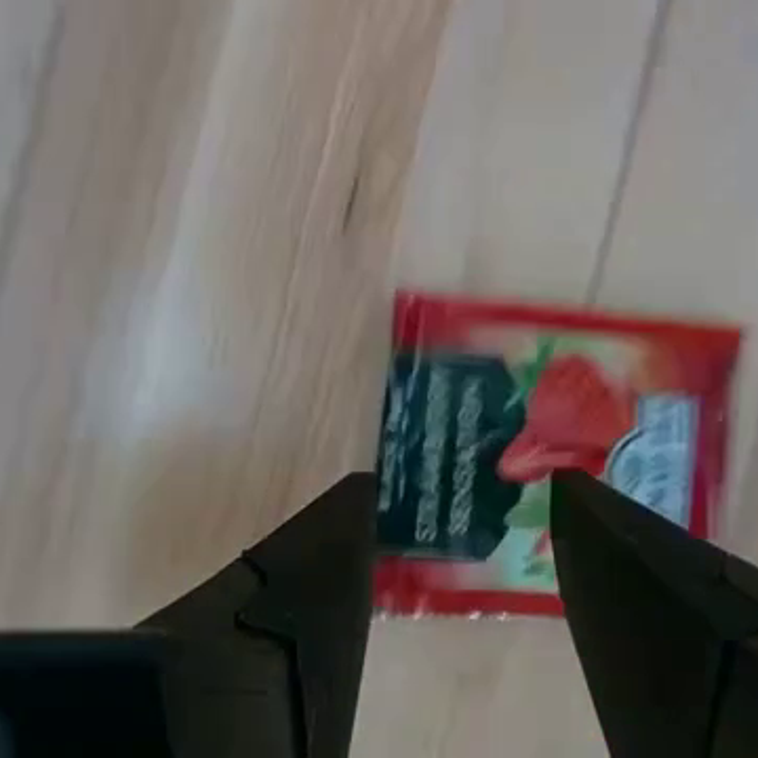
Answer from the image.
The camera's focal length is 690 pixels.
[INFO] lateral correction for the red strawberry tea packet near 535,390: right
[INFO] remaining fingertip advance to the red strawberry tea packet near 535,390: 3.7 cm
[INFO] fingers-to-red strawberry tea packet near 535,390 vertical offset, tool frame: up: 0.6 cm
